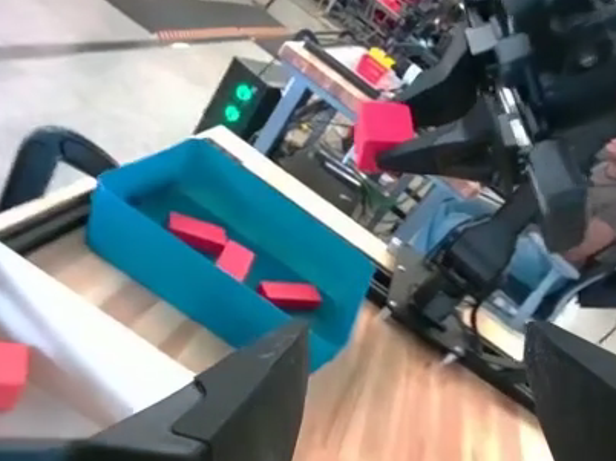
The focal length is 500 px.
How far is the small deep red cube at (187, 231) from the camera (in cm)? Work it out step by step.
Physical size ≈ 5.9 cm
Endpoints: (167, 224), (225, 244)
Size in pixels = √((225 - 167)² + (244 - 224)²) = 61 px
Distance = focal length · physical size / size in pixels = 500 · 5.9 / 61 = 48.4 cm
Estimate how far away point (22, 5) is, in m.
2.477
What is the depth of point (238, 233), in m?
0.588
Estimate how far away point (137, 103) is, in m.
2.446
